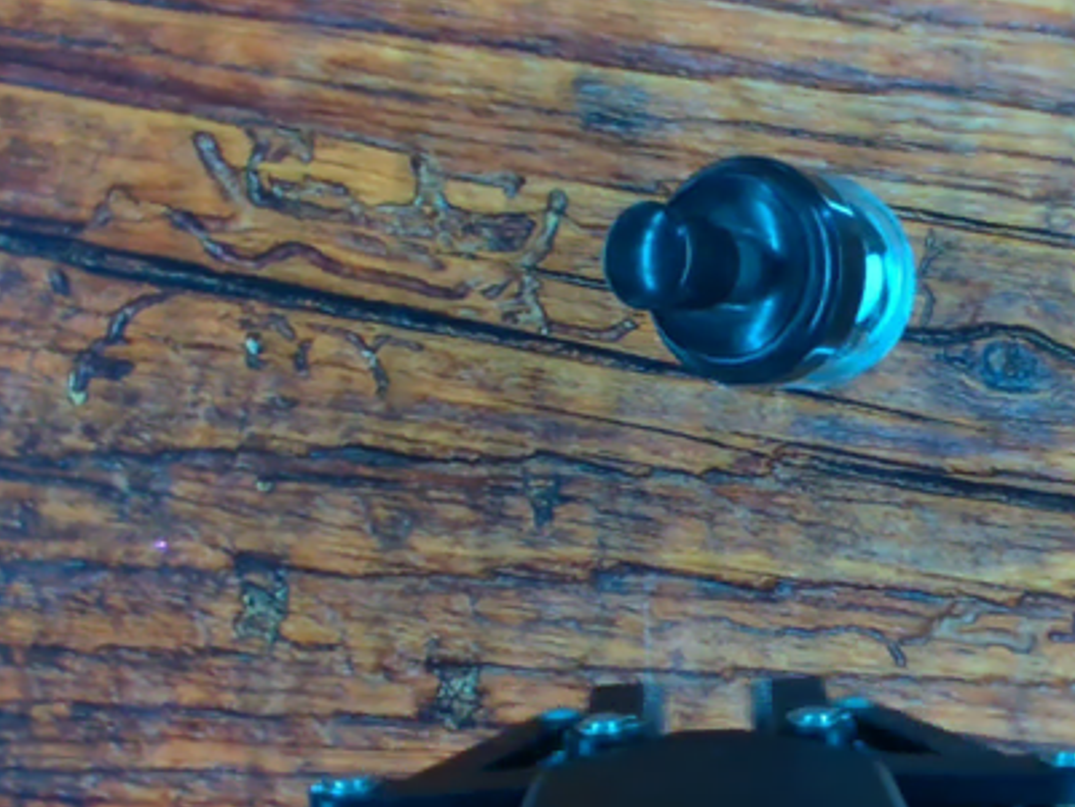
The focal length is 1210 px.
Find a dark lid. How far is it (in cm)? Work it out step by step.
Location: (735, 258)
Edge pixels: (668, 343), (824, 187)
Apparent size = √((824 - 668)² + (343 - 187)²) = 221 px
Real size ≈ 6.0 cm
Depth = focal length × real size / apparent size = 1210 × 6.0 / 221 = 32.9 cm
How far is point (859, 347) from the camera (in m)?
0.343
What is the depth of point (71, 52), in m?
0.441
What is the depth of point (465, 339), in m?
0.447
